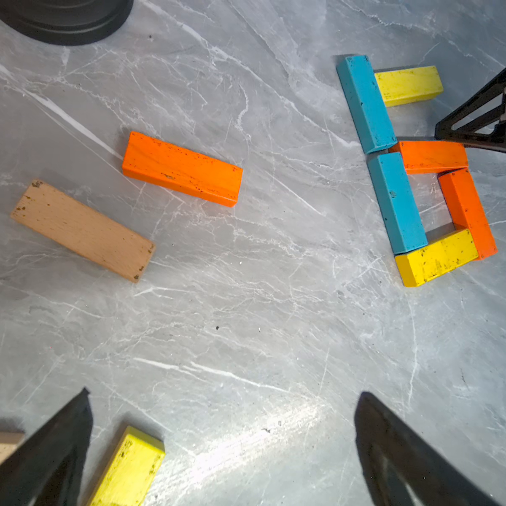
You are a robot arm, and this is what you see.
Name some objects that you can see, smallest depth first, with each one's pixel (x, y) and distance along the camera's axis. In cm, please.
- yellow wooden block: [127, 478], 17.6 cm
- plain wooden block: [43, 208], 18.4 cm
- orange wooden block: [147, 159], 20.7 cm
- blue wooden block: [397, 204], 26.7 cm
- blue wooden block: [367, 109], 27.4 cm
- yellow wooden block: [457, 248], 27.7 cm
- yellow wooden block: [396, 87], 28.9 cm
- orange wooden block: [465, 208], 29.0 cm

